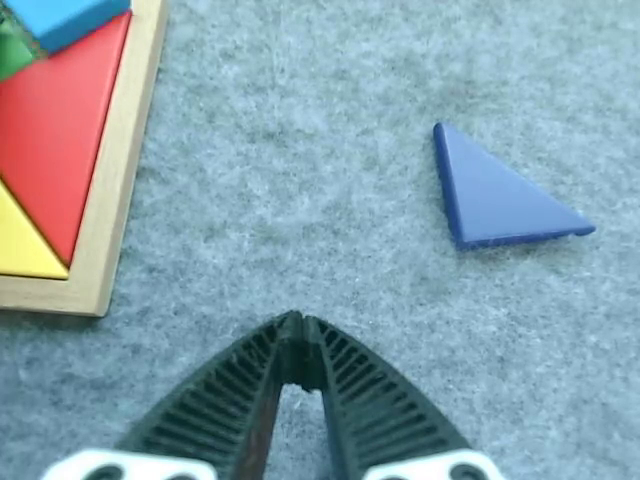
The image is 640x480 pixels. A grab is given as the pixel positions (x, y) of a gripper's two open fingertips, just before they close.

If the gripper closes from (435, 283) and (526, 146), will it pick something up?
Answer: Yes

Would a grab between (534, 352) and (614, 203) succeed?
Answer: No

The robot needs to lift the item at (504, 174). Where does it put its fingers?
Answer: [[417, 296], [547, 137]]

